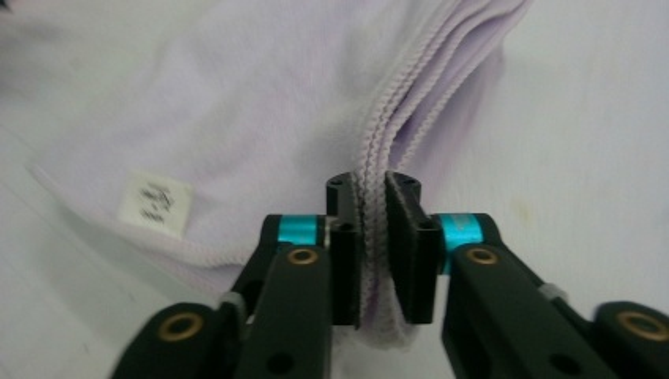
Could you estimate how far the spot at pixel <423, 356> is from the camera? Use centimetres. Roughly 11 centimetres.
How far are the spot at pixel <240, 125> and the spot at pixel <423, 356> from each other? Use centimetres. Best guess: 14 centimetres.
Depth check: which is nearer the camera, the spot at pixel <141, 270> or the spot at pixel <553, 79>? The nearer one is the spot at pixel <141, 270>.
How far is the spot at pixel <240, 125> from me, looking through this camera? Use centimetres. 18 centimetres.
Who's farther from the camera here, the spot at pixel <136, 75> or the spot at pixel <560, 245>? The spot at pixel <136, 75> is more distant.
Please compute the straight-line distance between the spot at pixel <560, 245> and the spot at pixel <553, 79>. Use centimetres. approx 10 centimetres
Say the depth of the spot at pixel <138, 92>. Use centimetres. Roughly 21 centimetres.
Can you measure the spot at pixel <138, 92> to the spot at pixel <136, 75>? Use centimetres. My estimate is 2 centimetres.
